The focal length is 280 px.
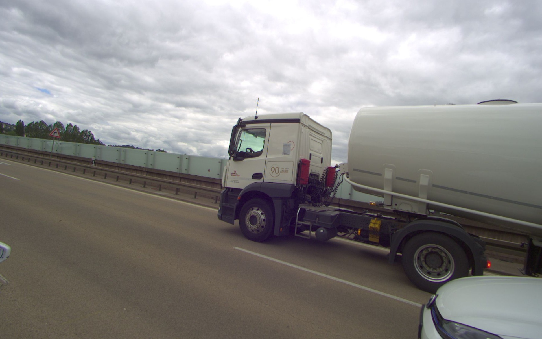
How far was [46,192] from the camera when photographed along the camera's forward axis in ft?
32.0

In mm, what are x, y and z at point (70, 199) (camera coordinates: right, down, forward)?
(-6462, 694, 8935)

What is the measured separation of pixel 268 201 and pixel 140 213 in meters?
4.08

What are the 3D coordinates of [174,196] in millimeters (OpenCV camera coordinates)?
(-4594, 884, 13064)

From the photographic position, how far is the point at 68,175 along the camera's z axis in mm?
17281

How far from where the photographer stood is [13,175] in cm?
1334

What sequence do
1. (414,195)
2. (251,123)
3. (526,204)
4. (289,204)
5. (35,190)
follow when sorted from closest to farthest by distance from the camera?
(526,204), (414,195), (289,204), (251,123), (35,190)

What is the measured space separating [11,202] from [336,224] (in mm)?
8265

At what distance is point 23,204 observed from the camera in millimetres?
7329

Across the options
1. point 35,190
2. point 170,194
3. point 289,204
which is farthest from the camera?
point 170,194

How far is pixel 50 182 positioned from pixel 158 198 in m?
5.32

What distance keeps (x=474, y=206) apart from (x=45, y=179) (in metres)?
16.9

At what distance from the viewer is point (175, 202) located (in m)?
11.8

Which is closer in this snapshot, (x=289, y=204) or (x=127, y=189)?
(x=289, y=204)

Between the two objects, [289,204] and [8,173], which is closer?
[289,204]

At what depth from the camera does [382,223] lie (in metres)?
5.73

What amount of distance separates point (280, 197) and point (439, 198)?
3.36 metres

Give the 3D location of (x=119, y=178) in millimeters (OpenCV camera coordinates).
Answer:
(-10021, 122, 18261)

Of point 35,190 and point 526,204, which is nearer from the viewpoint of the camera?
point 526,204

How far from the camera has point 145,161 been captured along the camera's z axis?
17.0m

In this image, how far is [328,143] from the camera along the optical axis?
22.1 ft

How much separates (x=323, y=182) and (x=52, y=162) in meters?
22.7

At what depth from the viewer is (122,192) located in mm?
12702
